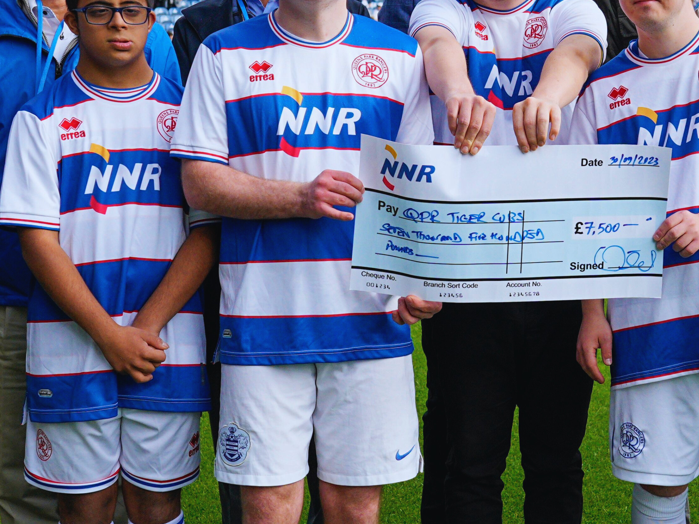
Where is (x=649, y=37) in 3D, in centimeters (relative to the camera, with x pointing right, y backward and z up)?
(79, -315, 59)

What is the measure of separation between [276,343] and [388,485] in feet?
5.52

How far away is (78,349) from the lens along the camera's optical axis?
10.7ft

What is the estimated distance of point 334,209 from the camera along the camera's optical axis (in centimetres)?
301

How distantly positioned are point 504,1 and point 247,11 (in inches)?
39.9

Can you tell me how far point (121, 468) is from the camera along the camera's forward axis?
3.39m

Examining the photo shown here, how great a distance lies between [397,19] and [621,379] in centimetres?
145

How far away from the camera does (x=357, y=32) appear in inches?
125

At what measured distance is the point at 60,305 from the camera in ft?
10.6

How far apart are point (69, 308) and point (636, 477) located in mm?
1532

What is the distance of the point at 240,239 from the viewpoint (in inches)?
124

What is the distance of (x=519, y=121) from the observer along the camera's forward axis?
300 centimetres

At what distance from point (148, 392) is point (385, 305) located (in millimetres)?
674

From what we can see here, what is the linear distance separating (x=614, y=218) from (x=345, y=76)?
0.77m

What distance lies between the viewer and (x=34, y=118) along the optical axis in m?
3.29

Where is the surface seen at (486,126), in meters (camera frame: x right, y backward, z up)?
(0.34, -2.97, 0.33)

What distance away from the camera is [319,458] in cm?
323

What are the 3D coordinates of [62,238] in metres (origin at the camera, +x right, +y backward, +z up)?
(-0.74, -3.29, 0.06)
